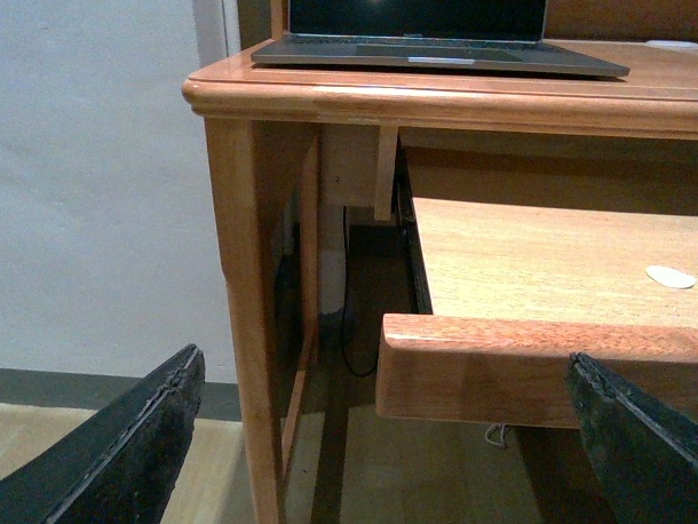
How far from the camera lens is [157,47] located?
0.578 m

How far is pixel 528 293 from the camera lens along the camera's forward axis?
245mm

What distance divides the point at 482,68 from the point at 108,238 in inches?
24.20

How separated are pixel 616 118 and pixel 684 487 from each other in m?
0.297

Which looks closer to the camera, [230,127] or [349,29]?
[230,127]

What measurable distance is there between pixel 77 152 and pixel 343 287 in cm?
58.7

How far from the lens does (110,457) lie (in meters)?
0.066

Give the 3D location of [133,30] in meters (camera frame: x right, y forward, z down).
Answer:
(-0.270, 0.568, -0.290)

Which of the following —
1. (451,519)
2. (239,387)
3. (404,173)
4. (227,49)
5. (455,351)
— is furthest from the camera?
(451,519)

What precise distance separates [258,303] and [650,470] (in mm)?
377

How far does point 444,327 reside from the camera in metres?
0.191

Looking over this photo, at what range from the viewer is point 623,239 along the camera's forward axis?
304 mm

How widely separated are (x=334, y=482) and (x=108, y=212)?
1.985 ft

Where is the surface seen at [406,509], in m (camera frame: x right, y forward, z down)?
(0.102, 0.791, 0.435)

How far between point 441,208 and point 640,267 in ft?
0.428

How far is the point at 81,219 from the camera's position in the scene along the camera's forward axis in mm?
699

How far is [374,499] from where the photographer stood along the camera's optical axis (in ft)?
2.637

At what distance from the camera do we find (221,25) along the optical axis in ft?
1.883

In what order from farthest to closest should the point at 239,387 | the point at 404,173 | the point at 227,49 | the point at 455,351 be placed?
the point at 227,49
the point at 239,387
the point at 404,173
the point at 455,351

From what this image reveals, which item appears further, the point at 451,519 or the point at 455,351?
the point at 451,519

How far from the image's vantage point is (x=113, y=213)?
0.693m

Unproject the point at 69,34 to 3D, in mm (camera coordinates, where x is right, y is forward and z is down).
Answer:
(-353, 571, -286)
